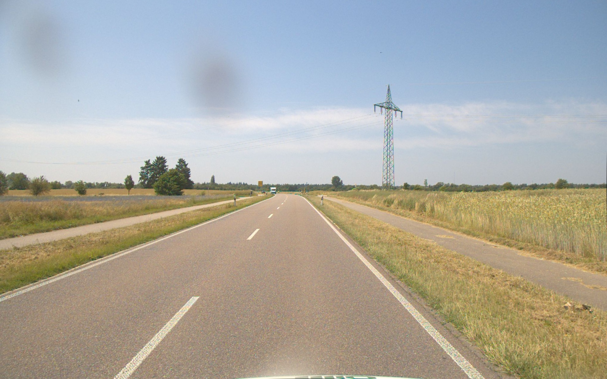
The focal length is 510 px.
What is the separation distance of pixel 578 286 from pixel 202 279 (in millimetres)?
7271

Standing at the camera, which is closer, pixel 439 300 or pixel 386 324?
pixel 386 324

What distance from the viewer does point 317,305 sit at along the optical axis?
22.2ft

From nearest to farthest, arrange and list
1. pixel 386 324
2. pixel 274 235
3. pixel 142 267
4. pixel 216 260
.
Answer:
1. pixel 386 324
2. pixel 142 267
3. pixel 216 260
4. pixel 274 235

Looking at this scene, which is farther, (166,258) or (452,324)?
(166,258)

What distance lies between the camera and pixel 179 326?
18.6 feet

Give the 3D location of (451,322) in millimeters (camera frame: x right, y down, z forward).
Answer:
(1687, 1523, 6003)

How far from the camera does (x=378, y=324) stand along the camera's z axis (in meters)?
5.88

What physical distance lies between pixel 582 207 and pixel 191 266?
41.9ft

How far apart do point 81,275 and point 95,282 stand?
86 centimetres

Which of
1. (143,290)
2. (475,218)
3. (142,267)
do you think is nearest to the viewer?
(143,290)

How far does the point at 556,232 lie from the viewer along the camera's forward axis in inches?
656

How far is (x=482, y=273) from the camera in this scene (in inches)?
420

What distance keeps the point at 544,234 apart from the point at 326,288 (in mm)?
11806

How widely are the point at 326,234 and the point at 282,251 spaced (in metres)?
5.01

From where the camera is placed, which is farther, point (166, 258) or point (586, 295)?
point (166, 258)

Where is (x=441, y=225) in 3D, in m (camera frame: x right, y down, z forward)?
(6.60, 1.85, 25.41)

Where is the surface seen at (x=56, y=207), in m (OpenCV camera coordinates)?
(-12.72, 1.02, 25.71)

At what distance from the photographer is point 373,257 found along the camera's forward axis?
1167 centimetres

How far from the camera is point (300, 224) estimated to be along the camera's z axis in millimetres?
22021

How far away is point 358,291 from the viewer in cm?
773

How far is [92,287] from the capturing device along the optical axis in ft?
26.3

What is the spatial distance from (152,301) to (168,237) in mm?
10482
